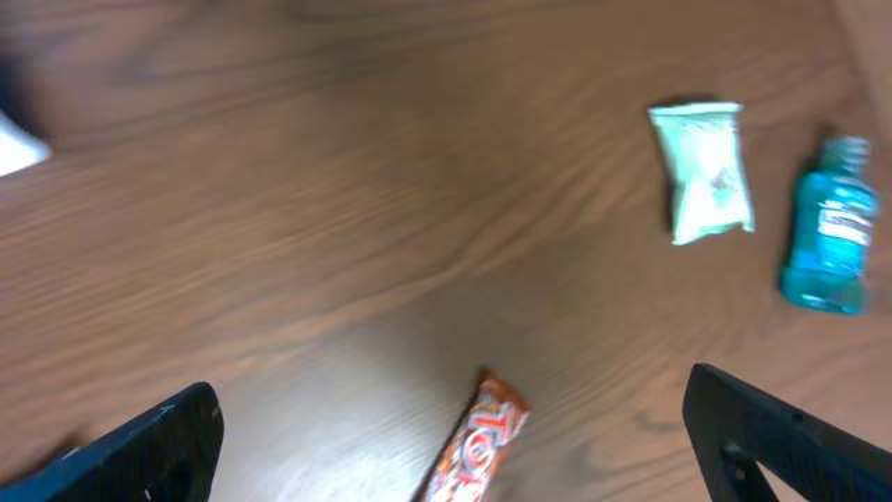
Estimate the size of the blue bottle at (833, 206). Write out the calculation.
True span ≈ 18.0 cm
Endpoints: (818, 310), (844, 137)
Span in pixels = √((844 - 818)² + (310 - 137)²) = 175 px
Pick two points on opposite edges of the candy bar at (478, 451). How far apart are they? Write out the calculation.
True span ≈ 4.4 cm
Endpoints: (450, 436), (498, 462)
Span in pixels = √((498 - 450)² + (462 - 436)²) = 55 px
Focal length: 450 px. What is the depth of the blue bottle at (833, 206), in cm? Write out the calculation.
Depth = focal length · true span / span in pixels = 450 · 18.0 / 175 = 46.3 cm
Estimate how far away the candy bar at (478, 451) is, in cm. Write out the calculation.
Depth = focal length · true span / span in pixels = 450 · 4.4 / 55 = 36.0 cm
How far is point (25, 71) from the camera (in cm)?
32.3
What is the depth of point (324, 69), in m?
0.367
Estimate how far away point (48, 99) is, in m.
0.325
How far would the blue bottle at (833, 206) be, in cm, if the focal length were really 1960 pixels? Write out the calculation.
Depth = focal length · true span / span in pixels = 1960 · 18.0 / 175 = 201.6 cm
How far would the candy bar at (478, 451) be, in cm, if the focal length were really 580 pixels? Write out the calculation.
Depth = focal length · true span / span in pixels = 580 · 4.4 / 55 = 46.4 cm
